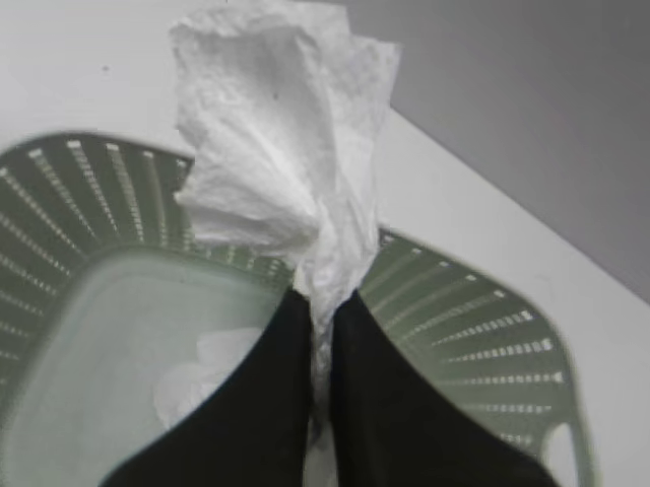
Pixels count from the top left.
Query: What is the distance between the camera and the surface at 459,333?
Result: About 21.4 centimeters
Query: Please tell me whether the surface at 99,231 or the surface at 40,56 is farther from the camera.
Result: The surface at 40,56
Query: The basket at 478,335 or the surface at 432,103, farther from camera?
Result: The surface at 432,103
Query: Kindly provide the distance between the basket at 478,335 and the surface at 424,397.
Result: About 14.2 centimeters
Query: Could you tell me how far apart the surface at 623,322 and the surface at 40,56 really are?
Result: About 34.1 centimeters
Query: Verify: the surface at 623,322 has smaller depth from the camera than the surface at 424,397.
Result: No
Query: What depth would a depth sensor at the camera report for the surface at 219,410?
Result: About 7.1 centimeters
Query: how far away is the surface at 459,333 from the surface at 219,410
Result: About 16.1 centimeters
